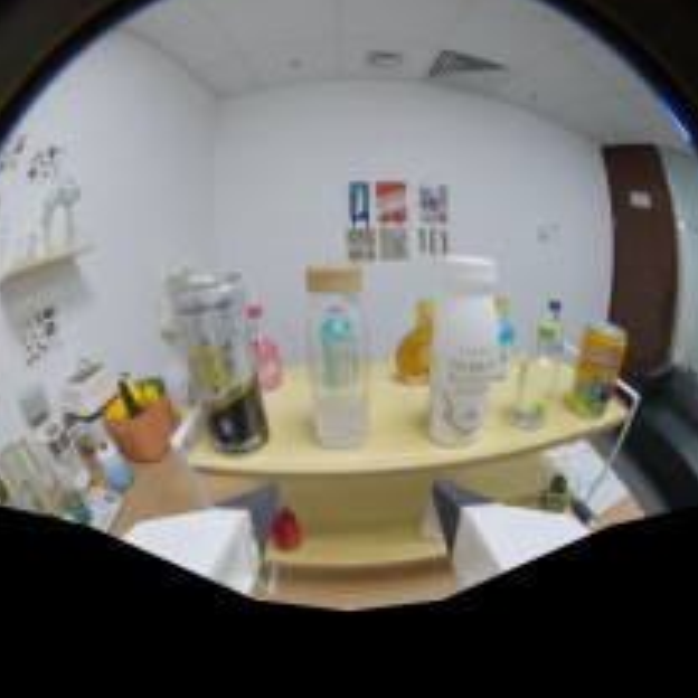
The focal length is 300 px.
[request] From the camera's point of view, is the yellow can or the spot at pixel column 568, row 260 farther away? Answer n/a if you can't see it.
[reply] The spot at pixel column 568, row 260, it's more distant.
[request] Is the gap between the camera and the spot at pixel column 246, row 390 smaller than 10 cm? Reply YES or NO.
[reply] NO
[request] Which of these is closer to the viewer: the spot at pixel column 223, row 525 or the pink bottle? Answer n/a if you can't see it.
[reply] The spot at pixel column 223, row 525, by the look of it.
[request] Give the pixel coordinates of a wooden cap. Answer n/a if you can't see it.
[reply] column 333, row 280
[request] Find an orange bottle and give the pixel. Answer n/a if you can't see it.
[reply] column 417, row 343
